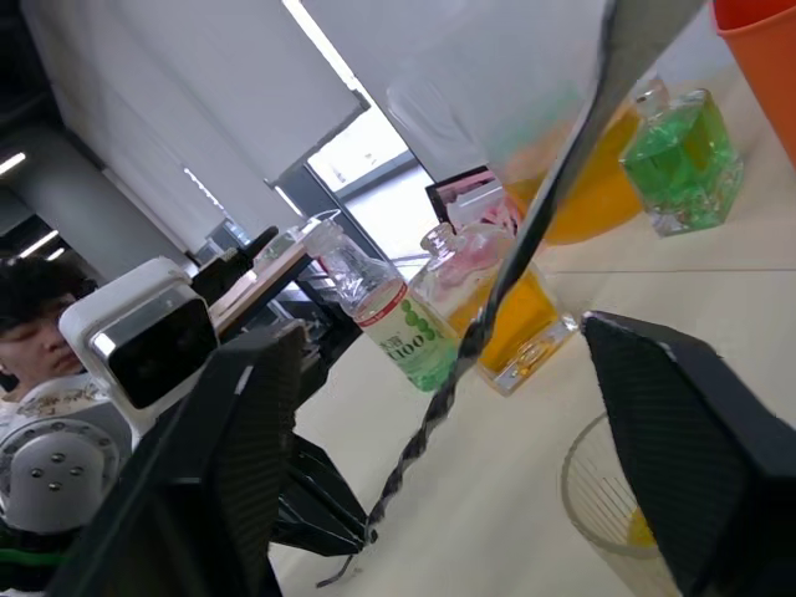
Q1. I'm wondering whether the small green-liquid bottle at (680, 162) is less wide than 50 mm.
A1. no

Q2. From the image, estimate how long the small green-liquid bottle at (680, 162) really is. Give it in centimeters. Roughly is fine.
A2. 13

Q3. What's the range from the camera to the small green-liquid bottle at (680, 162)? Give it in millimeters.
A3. 396

